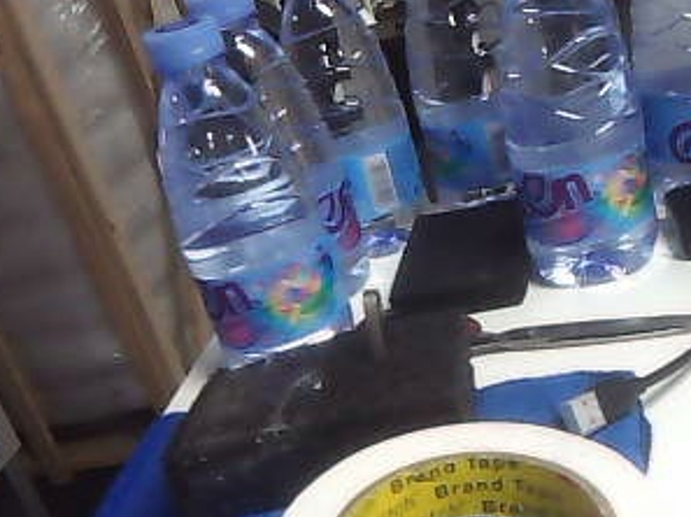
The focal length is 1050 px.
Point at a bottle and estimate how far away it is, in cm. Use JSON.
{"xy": [575, 147], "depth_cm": 49.0}
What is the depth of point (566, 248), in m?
0.519
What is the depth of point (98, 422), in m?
1.873
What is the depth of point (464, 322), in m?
0.442
